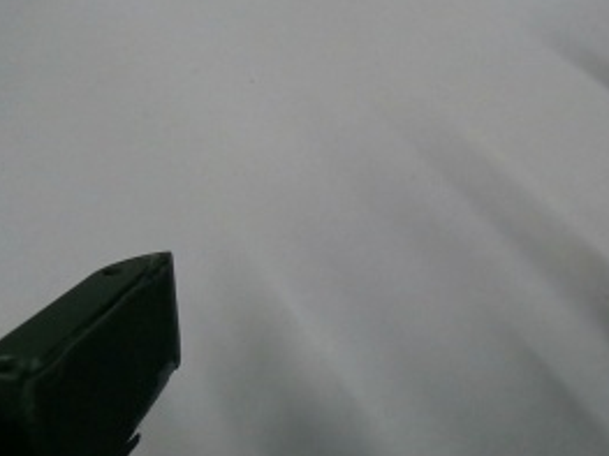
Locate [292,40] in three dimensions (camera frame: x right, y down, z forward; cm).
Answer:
(-0.4, -7.0, 19.0)

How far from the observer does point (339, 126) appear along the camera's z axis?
0.536 feet

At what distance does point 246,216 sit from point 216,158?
0.084 ft

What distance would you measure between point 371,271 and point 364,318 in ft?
0.04

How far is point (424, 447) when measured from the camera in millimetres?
108

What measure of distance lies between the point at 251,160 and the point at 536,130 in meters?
0.09

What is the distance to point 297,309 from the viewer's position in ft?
0.43

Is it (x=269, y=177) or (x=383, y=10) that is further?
(x=383, y=10)

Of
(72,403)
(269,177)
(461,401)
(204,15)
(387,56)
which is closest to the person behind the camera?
(72,403)

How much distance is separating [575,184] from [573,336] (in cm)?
4.8

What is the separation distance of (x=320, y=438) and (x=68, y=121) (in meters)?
0.14

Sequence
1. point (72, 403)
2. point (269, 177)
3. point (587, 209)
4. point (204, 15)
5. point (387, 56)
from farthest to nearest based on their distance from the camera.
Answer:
point (204, 15), point (387, 56), point (269, 177), point (587, 209), point (72, 403)

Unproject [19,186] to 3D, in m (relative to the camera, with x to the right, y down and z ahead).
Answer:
(-0.089, -0.013, 0.170)

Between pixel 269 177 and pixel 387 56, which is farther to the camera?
pixel 387 56

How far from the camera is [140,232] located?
0.501ft

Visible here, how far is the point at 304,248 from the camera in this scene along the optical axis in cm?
14.1

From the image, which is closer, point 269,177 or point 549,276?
point 549,276

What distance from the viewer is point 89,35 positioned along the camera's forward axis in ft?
0.69

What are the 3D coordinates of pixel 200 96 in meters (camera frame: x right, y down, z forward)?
(-0.035, -0.046, 0.181)

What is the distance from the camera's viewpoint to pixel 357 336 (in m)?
0.12

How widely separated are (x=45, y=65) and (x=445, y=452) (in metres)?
0.19

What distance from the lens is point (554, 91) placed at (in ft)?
0.52

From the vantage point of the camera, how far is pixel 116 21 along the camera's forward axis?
21.2 cm
